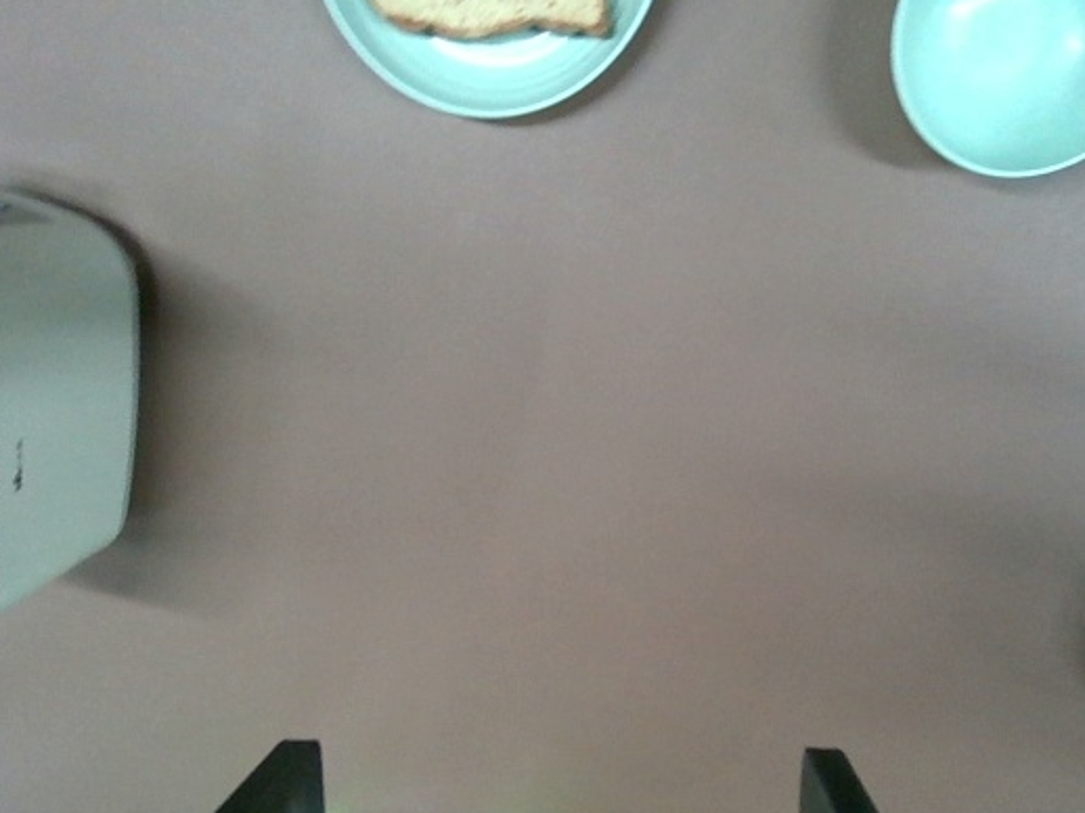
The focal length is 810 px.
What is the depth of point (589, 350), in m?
0.528
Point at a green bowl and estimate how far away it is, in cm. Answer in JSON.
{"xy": [1023, 72], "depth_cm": 43.7}
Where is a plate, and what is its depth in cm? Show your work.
Location: (520, 72)
Edge pixels: (350, 46), (627, 46)
Size in the image = 627 - 350 = 277 px
Actual size ≈ 15.6 cm
Distance from the camera = focal length * actual size / size in the image = 810 * 15.6 / 277 = 45.6 cm
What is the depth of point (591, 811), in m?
0.663
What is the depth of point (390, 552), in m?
0.598
